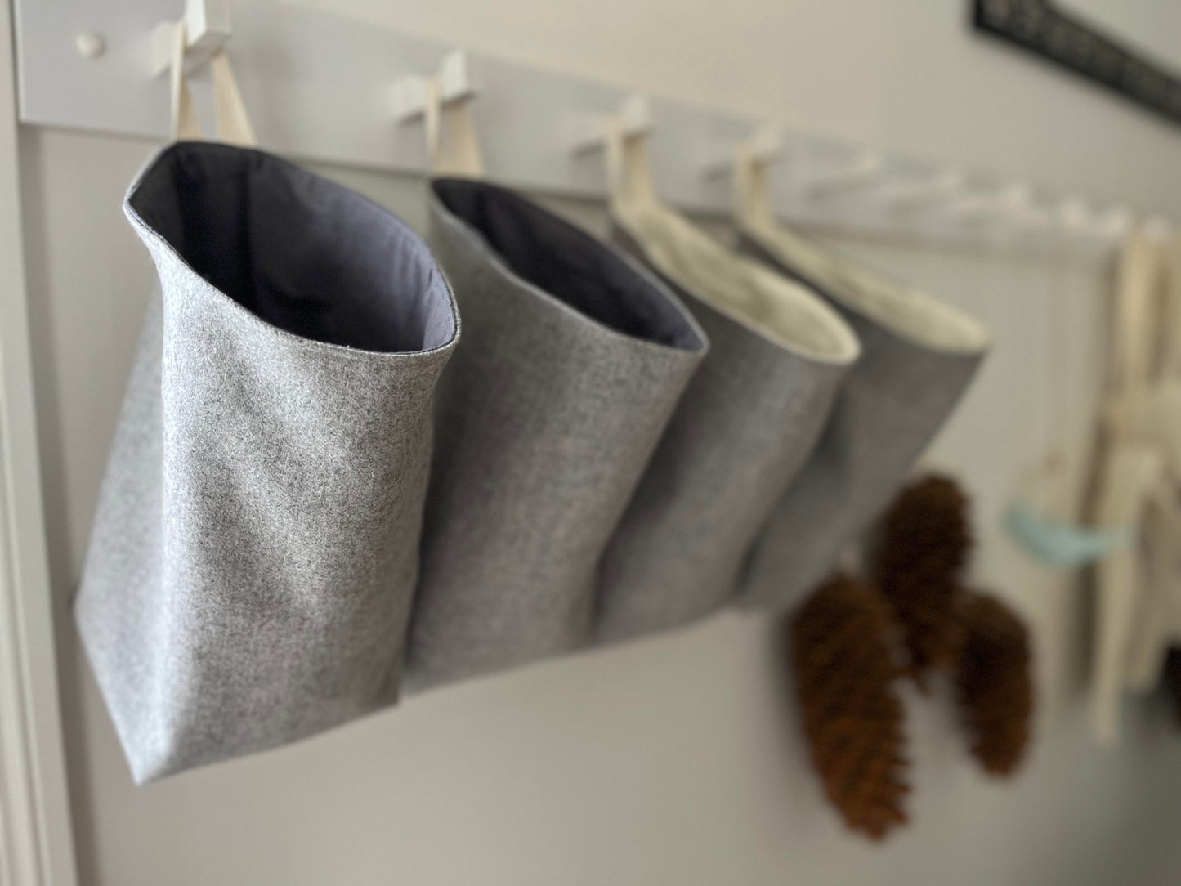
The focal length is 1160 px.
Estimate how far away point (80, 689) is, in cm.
44.8
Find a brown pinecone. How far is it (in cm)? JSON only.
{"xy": [851, 700], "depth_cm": 62.9}
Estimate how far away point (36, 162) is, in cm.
42.0
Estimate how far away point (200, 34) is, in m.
0.397
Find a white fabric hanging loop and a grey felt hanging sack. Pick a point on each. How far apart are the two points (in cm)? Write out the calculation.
White fabric hanging loop: pixel (222, 98), depth ≈ 41.7 cm
Grey felt hanging sack: pixel (263, 463), depth ≈ 35.1 cm
Difference across the image ≈ 13.4 cm
Depth difference = 41.7 − 35.1 = 6.6 cm
Straight-line distance = √(difference across the image² + depth difference²) = √(13.4² + 6.6²) = 14.9 cm
